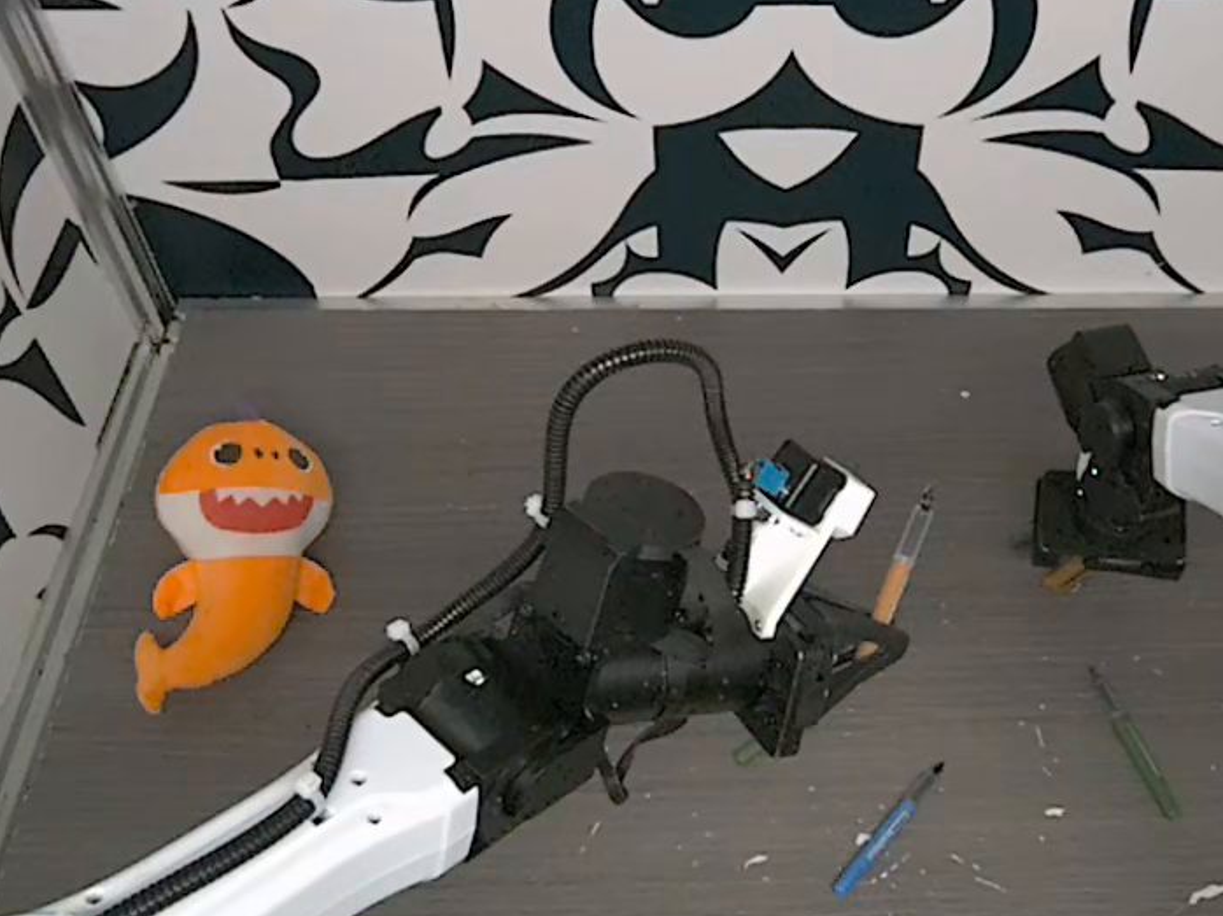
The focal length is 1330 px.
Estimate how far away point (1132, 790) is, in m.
0.936
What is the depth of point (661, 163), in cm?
117.7
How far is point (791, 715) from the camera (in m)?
0.650
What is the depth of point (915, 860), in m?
0.902
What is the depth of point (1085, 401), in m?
0.891
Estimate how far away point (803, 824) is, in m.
0.919
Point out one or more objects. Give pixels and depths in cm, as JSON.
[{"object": "orange shark plush toy", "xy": [244, 503], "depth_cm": 98.8}, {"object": "blue pen", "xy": [887, 831], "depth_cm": 91.2}]
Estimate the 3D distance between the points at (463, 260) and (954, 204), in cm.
46.3
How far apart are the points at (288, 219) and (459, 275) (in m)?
0.162
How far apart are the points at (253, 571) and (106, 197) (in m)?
0.419
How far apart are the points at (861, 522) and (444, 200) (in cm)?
67.8
